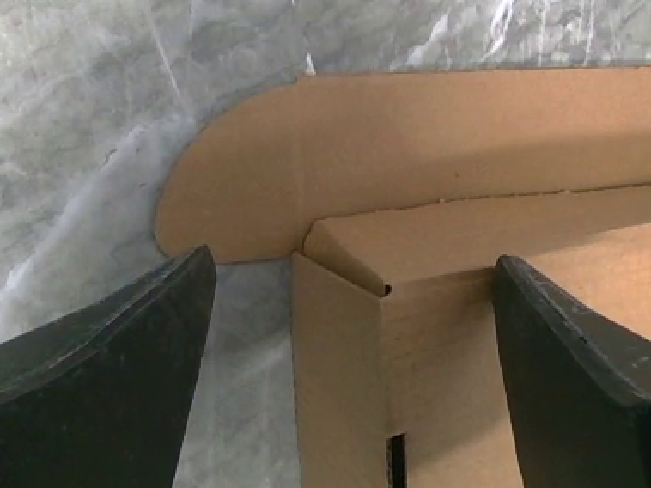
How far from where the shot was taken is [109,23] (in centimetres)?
15.8

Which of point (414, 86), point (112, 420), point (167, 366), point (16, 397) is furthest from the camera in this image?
point (414, 86)

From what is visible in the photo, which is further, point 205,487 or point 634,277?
point 205,487

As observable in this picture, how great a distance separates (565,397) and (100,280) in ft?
0.388

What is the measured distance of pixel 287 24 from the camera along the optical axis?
0.174 meters

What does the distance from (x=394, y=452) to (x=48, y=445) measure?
0.083m

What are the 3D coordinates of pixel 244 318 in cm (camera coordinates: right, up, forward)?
(-2.1, -2.0, 18.6)

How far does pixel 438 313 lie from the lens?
143 mm

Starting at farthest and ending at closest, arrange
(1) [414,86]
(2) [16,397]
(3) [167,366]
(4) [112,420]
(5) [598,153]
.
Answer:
(5) [598,153] → (1) [414,86] → (3) [167,366] → (4) [112,420] → (2) [16,397]

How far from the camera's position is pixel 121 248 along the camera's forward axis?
17.0 cm

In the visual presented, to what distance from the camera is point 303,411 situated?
0.191 meters

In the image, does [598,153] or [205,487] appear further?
[598,153]

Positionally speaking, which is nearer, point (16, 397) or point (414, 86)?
point (16, 397)

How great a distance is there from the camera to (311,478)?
19.2 cm

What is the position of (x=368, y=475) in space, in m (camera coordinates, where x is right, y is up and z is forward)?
(0.010, -0.052, 0.155)

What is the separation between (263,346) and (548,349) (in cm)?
10.3

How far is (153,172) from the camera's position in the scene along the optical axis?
169mm

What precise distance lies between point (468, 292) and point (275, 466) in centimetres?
8.7

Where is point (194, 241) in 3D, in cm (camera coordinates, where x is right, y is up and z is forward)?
(-3.3, 0.1, 17.5)

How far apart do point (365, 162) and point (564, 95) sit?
72 millimetres

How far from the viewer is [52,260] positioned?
0.542 ft

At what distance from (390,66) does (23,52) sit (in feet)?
0.304

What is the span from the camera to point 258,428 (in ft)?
0.635
